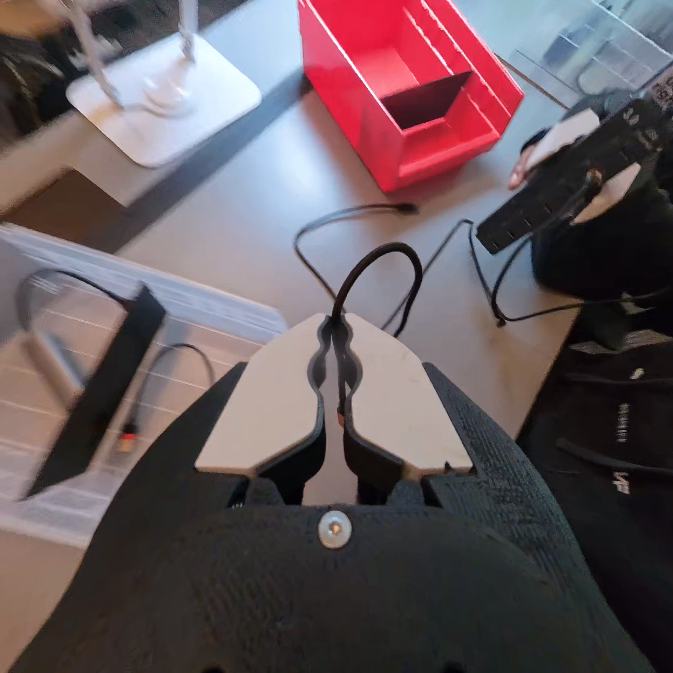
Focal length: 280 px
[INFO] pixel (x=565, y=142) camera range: 27.4cm
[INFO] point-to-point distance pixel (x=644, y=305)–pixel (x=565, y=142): 38.6cm
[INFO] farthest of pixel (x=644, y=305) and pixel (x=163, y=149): pixel (x=644, y=305)
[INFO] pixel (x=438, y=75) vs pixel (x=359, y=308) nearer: pixel (x=359, y=308)
